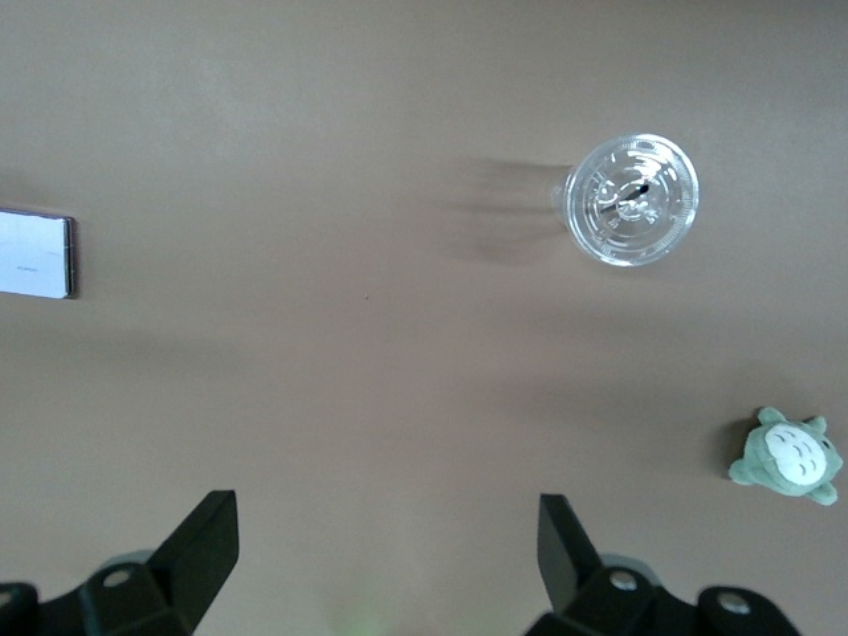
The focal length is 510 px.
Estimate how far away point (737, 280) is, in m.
0.540
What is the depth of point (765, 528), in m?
0.617
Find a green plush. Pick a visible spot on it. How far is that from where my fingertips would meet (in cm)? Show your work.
Where the fingertips would meet: pixel (393, 506), depth ≈ 16.4 cm
Green plush: pixel (790, 457), depth ≈ 52.3 cm
Ahead = object depth − fingertip depth = 52.3 − 16.4 = 35.9 cm
Right of the fingertips ≈ 38.5 cm
Down from the fingertips ≈ 8.2 cm
Straight-line distance = √(ahead² + right² + down²) = √(35.9² + 38.5² + 8.2²) = 53.3 cm
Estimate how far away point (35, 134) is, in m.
0.507
